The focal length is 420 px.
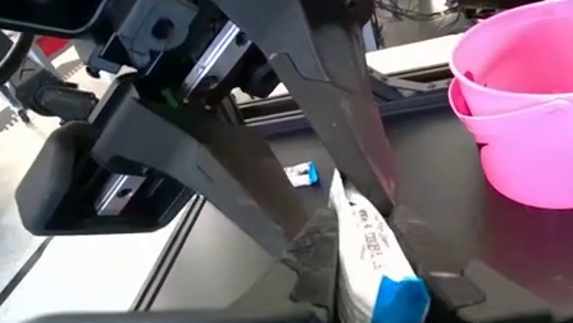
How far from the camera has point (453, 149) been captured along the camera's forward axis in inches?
16.06

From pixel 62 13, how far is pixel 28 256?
235.0 centimetres

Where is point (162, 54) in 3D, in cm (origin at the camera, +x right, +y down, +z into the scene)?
(-4.1, -3.6, 14.2)

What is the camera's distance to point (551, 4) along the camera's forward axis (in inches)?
12.48

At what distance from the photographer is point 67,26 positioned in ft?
0.445

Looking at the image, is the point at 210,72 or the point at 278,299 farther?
the point at 210,72

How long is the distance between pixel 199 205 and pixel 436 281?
1.459 feet

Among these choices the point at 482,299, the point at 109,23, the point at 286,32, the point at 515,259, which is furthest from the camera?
the point at 515,259

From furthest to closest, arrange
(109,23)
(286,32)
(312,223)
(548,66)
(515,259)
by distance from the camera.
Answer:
(548,66), (515,259), (109,23), (286,32), (312,223)

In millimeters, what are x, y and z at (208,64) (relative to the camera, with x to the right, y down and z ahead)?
(-27, -34, 147)

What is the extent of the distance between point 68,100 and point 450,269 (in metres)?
0.641

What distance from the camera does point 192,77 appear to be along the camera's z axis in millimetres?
150

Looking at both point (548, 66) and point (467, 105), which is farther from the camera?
point (548, 66)

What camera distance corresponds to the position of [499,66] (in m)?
0.348

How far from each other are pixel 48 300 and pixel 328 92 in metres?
2.027

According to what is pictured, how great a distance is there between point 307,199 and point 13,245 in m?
2.339

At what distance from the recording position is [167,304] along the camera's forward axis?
388mm

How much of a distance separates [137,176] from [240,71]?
55 millimetres

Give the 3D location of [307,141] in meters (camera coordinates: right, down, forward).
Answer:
(0.027, -0.025, 0.518)

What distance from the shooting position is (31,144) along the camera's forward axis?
3.282m

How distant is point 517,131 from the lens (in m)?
0.269

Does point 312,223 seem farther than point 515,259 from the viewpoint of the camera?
No

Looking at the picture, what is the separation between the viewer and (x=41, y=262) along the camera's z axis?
2.023 meters
